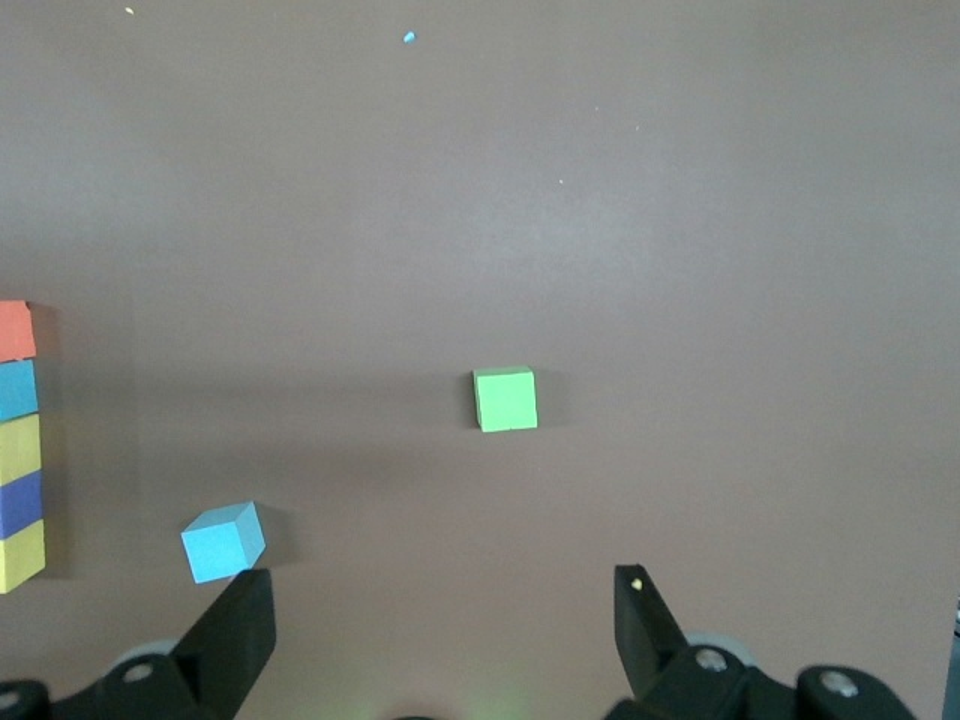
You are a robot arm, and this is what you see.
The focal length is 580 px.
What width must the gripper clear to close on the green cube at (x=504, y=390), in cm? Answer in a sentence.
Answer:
The green cube at (x=504, y=390) has a width of 6.1 centimeters.
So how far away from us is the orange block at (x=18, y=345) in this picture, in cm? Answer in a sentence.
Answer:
The camera is separated from the orange block at (x=18, y=345) by 61.4 centimeters.
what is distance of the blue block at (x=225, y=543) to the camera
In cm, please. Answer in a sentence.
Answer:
The blue block at (x=225, y=543) is at a depth of 60.9 centimeters.
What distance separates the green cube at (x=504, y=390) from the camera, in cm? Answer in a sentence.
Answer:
From the viewpoint of this photo, the green cube at (x=504, y=390) is 60.5 centimeters away.
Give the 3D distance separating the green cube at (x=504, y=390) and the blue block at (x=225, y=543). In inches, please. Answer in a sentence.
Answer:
The actual distance between the green cube at (x=504, y=390) and the blue block at (x=225, y=543) is close to 13.2 inches.
